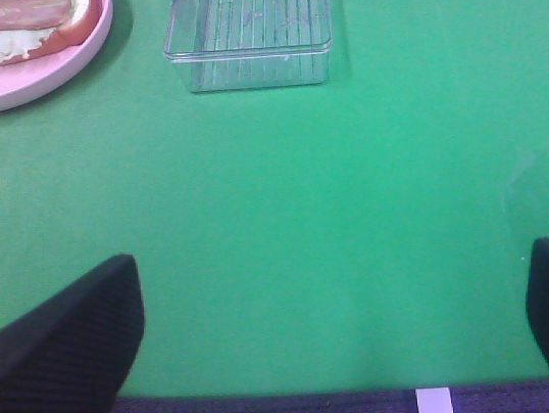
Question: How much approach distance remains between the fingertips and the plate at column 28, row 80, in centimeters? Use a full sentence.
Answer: The remaining forward travel before the fingers are even with the plate at column 28, row 80 is 33.4 cm.

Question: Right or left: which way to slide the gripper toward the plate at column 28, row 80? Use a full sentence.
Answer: To center on the plate at column 28, row 80, the arm must translate left.

